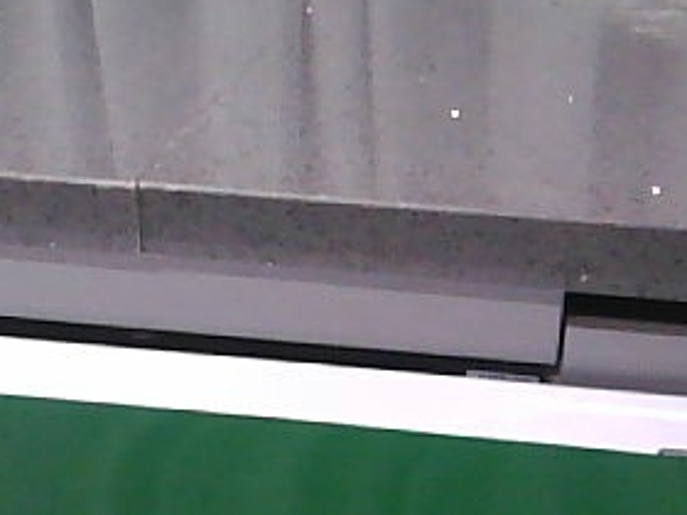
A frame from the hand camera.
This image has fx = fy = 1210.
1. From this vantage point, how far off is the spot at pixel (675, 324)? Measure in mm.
Close to 627 millimeters.
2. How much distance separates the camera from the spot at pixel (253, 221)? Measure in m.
Estimated at 0.617 meters.
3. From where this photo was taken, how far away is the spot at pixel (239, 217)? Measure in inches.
Around 24.3 inches.
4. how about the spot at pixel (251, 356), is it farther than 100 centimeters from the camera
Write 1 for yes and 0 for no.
0
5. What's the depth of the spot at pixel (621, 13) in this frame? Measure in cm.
I'd say 103.4 centimeters.
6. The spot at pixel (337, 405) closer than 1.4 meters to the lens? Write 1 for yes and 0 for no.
1
